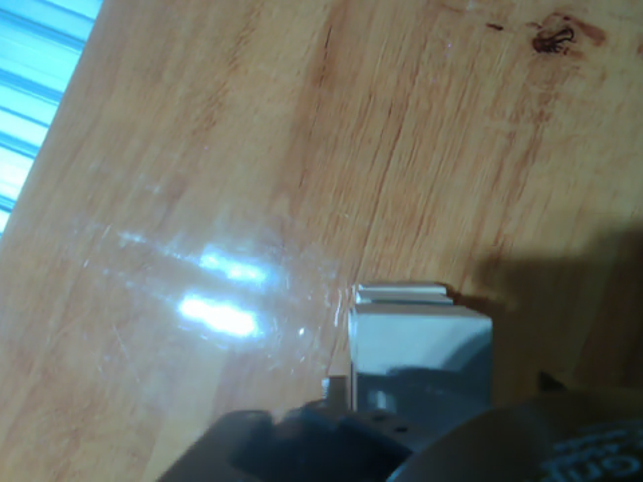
Please compute the straight-line distance between pixel column 77, row 240 and pixel column 284, row 256. Report lengths in cm. Roughly is fine. Format: JSON
Answer:
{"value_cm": 16}
What's the as-the-crow-flies distance from pixel column 312, row 280 to pixel column 316, row 268? Report lengths in cm. Roughly is fine. Format: JSON
Answer:
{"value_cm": 1}
Pixel column 284, row 256 is how far from the camera? Report lengths in cm. Roughly is fine. Format: JSON
Answer:
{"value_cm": 46}
Let me know the depth of pixel column 316, row 268. Report lengths in cm. Roughly is fine. Format: JSON
Answer:
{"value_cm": 46}
